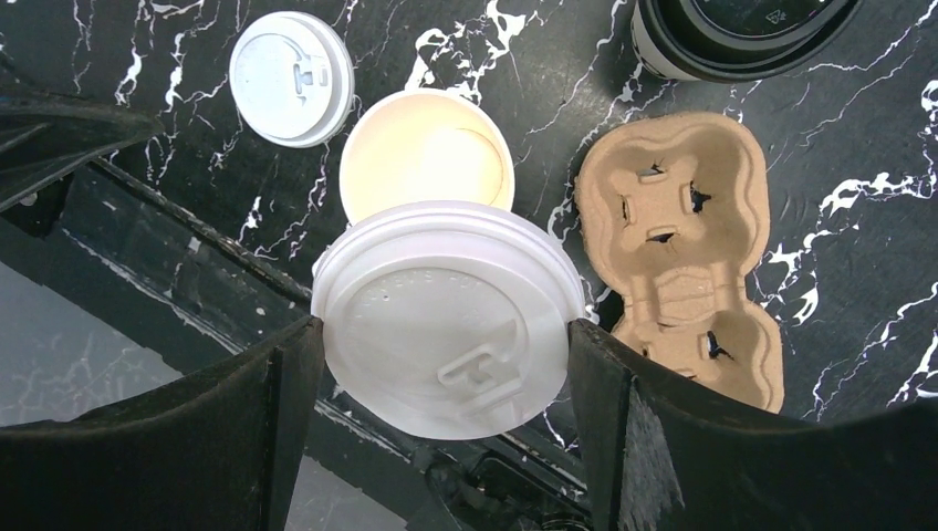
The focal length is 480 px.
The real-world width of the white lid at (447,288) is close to 7 centimeters.
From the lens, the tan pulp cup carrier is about 32 centimeters away.
